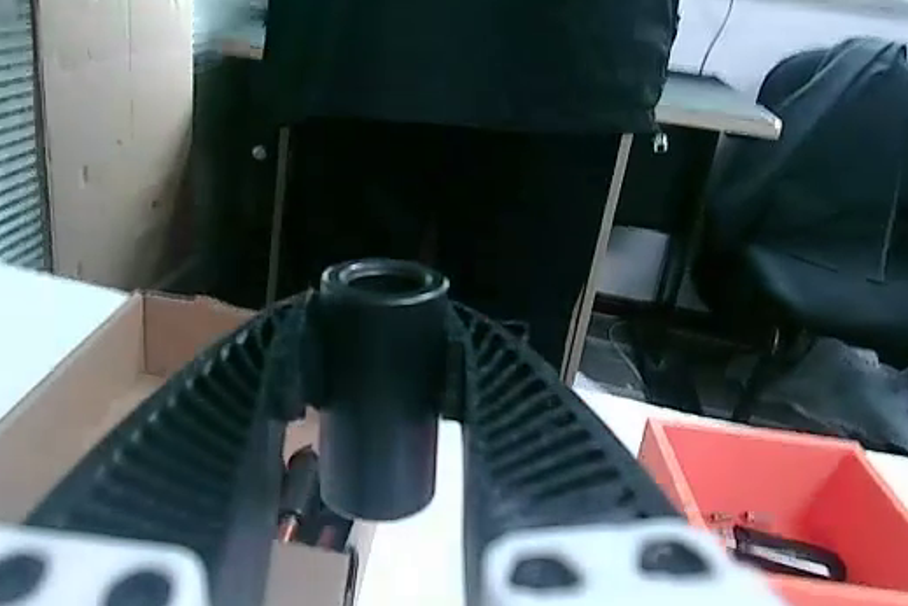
**Question:** Judging by the image, how wide do you think the black sleeve is? (Unit: mm)
**Answer:** Approx. 20mm

**Question:** longest dimension the black sleeve
(Unit: mm)
**Answer:** Approx. 43mm

**Question:** what depth is the black sleeve at
(Unit: mm)
**Answer:** Approx. 125mm

